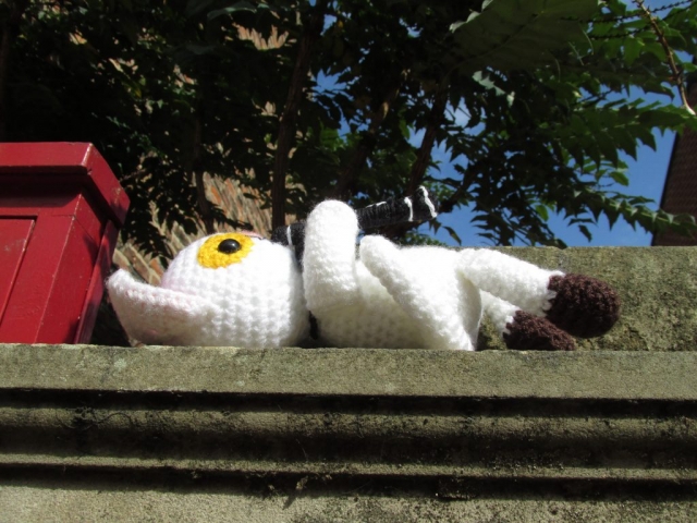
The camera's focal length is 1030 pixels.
What length does the crocheted white cat toy seen at <356, 289> have?
About 25.0 centimeters.
